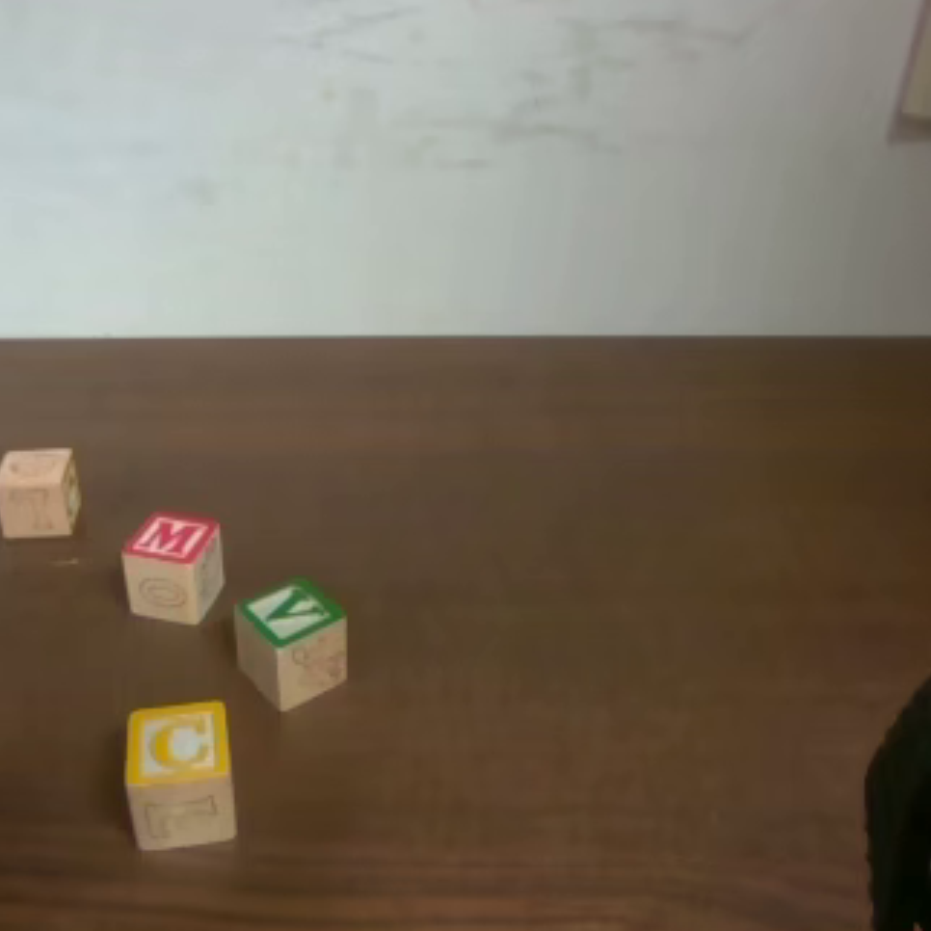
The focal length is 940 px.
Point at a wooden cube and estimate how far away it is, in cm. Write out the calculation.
Location: (183, 808)
Edge pixels: (171, 706), (186, 847)
Apparent size = sqrt((186 - 171)**2 + (847 - 706)**2) = 142 px
Actual size ~ 4.2 cm
Distance = focal length * actual size / apparent size = 940 * 4.2 / 142 = 27.8 cm
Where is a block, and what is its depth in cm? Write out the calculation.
Location: (169, 553)
Edge pixels: (172, 516), (172, 620)
Apparent size = 620 - 516 = 104 px
Actual size ~ 4.2 cm
Distance = focal length * actual size / apparent size = 940 * 4.2 / 104 = 38.0 cm
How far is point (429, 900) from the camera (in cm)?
27.1
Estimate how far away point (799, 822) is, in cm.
29.2
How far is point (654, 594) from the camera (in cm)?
39.2
